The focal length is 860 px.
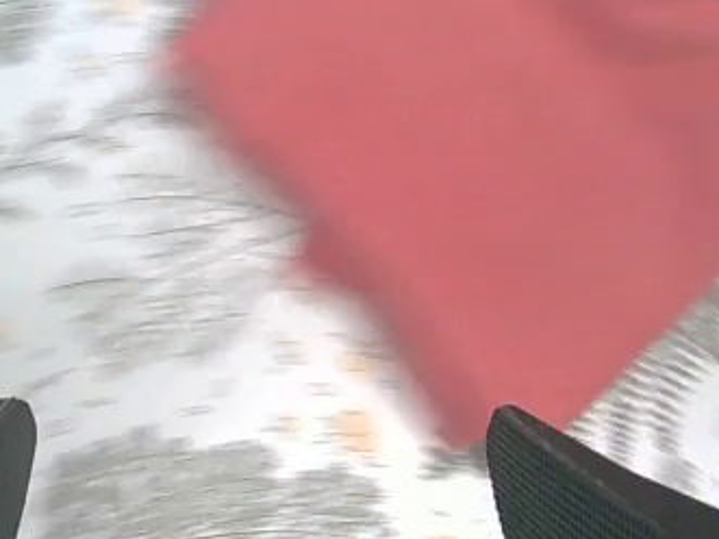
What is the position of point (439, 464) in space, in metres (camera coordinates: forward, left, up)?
(0.329, -0.030, -0.075)

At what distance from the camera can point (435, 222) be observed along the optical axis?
334mm

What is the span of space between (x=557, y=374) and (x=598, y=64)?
12.5 cm

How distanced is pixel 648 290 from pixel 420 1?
145mm

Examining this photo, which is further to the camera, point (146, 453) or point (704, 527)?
point (146, 453)

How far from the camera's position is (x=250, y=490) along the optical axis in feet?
1.01

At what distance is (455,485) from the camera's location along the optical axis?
12.97 inches

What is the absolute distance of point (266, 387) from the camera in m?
0.32

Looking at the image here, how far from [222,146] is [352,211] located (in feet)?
0.19

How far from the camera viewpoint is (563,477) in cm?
11.4

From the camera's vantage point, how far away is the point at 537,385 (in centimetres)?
33.3

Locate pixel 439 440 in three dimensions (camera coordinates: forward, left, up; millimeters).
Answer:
(331, -30, -66)

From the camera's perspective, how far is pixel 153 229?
31.8 cm

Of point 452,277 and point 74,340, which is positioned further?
point 452,277

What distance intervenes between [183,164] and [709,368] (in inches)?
9.03

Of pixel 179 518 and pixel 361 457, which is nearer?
pixel 179 518

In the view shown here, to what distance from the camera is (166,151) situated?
0.33 meters

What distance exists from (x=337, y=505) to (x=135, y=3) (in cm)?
20.9

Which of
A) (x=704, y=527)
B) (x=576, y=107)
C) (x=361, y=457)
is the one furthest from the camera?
(x=576, y=107)

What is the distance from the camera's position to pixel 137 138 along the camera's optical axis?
12.72 inches

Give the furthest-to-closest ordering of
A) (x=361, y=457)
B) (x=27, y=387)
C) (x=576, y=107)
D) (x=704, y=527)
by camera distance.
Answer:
(x=576, y=107)
(x=361, y=457)
(x=27, y=387)
(x=704, y=527)

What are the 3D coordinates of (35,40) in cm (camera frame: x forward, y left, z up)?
(32.0, 12.4, 8.8)

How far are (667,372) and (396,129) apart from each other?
14.9cm
